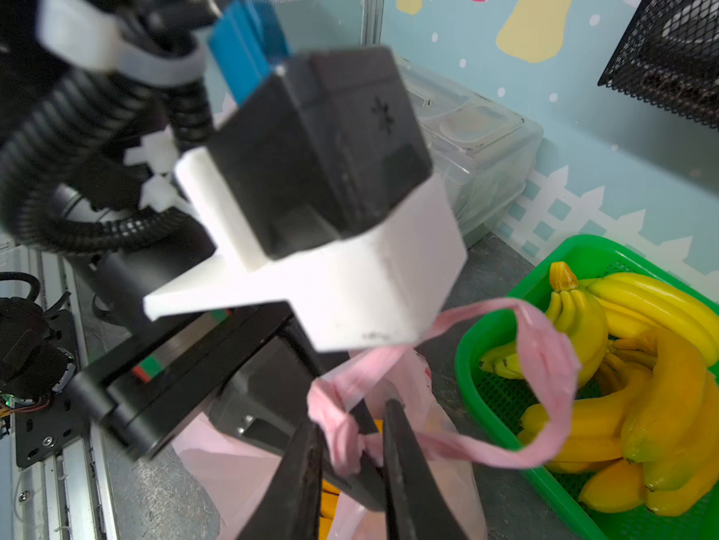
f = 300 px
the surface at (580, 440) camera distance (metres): 0.345
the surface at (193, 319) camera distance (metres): 0.102
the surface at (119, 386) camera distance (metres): 0.084
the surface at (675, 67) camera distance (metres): 0.259
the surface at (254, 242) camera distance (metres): 0.062
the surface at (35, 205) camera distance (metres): 0.066
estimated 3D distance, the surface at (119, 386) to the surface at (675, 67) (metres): 0.422
